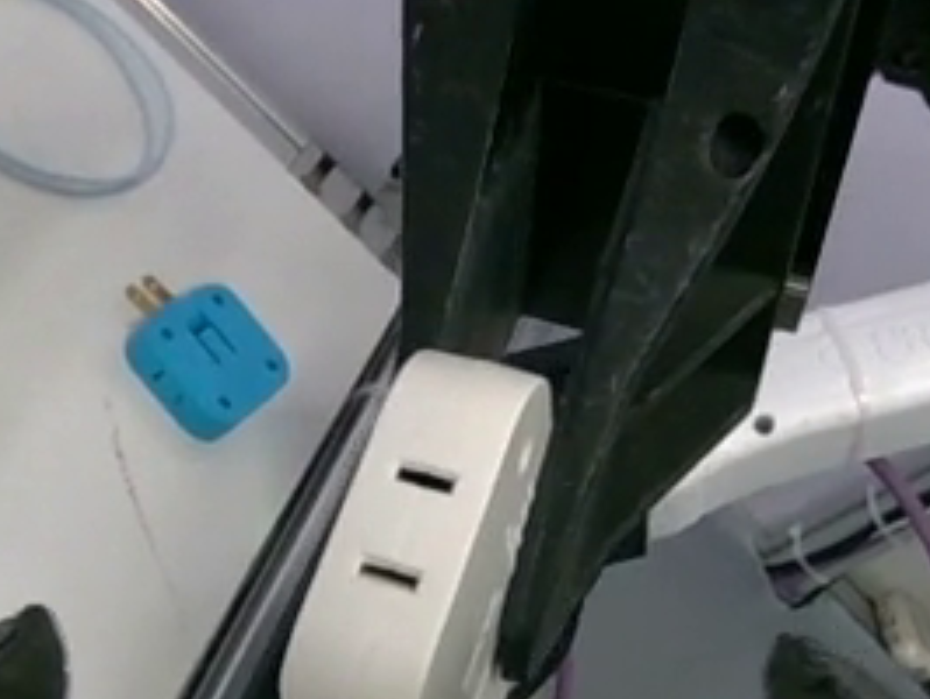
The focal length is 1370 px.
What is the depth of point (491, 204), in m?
0.189
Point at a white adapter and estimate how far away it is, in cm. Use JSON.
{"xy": [414, 564], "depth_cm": 15.6}
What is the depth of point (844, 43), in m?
0.197
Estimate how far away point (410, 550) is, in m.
0.157
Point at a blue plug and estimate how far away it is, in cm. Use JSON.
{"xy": [204, 361], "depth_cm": 56.5}
